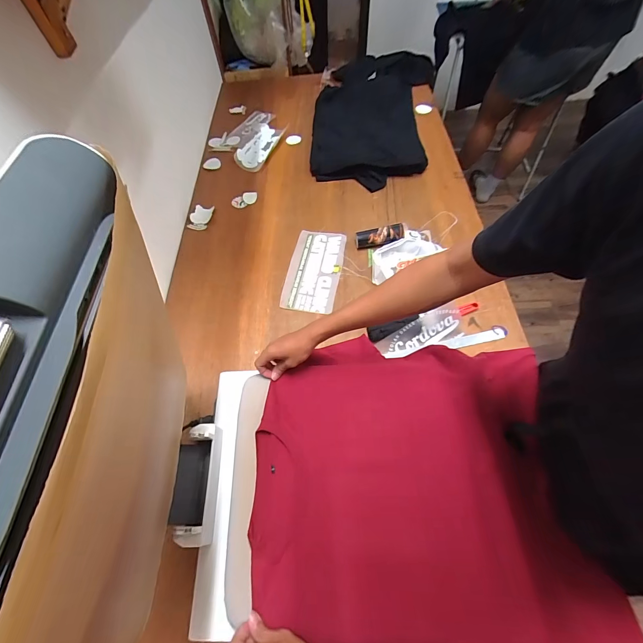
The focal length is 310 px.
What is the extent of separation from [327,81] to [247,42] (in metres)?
0.387

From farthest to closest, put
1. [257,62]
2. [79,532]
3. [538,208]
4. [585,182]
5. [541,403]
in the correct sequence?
[257,62]
[541,403]
[79,532]
[538,208]
[585,182]

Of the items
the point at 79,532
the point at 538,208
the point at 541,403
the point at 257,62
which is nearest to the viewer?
the point at 538,208

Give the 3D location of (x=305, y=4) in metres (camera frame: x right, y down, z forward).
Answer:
(-0.069, -1.283, 1.312)

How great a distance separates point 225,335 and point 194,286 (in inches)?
7.20

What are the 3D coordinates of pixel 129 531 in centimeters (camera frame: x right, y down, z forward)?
(-28.6, 31.2, 43.6)

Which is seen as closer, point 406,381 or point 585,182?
point 585,182

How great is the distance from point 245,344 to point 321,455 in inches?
13.67

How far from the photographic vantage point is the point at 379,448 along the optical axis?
542 mm

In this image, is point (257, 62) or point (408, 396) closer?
point (408, 396)

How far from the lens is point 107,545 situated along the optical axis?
41.1 centimetres

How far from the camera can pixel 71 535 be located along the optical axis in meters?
0.397

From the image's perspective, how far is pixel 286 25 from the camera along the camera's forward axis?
4.538 ft

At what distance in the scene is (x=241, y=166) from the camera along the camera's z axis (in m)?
1.136

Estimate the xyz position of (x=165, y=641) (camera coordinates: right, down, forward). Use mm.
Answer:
(-261, 534, 485)

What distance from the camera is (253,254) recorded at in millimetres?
917

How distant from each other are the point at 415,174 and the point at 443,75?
3.999 ft

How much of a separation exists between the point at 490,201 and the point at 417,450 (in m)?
2.143

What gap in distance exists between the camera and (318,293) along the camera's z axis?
843mm

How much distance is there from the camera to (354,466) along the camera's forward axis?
1.724ft

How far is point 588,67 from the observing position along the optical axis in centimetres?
156.4

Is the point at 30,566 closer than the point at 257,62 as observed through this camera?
Yes

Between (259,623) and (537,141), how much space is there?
2.674 meters
